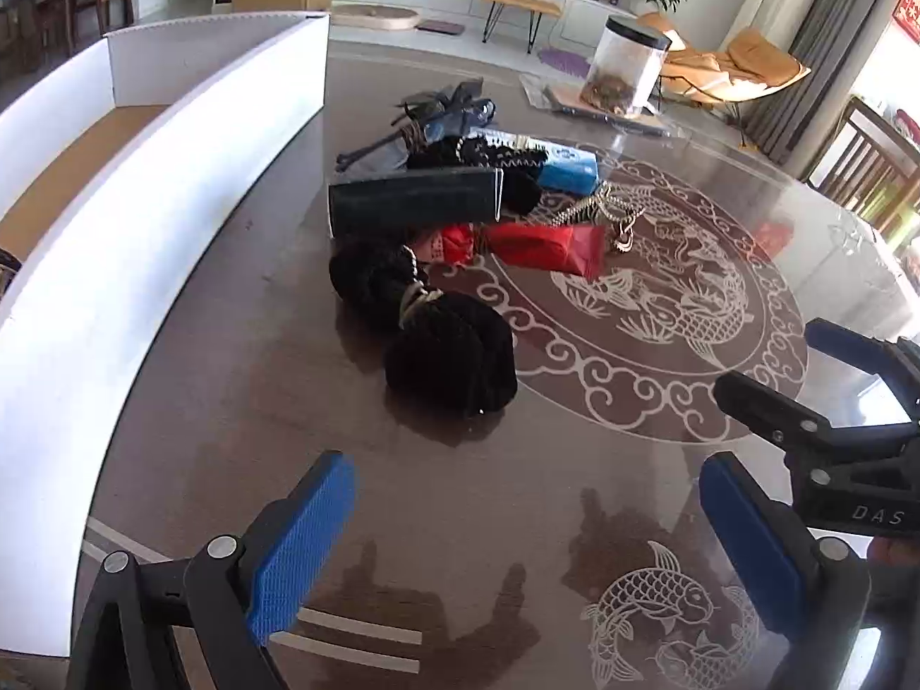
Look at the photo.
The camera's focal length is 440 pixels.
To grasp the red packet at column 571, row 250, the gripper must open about 0.030 metres.
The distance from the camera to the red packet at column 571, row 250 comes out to 0.288 metres.
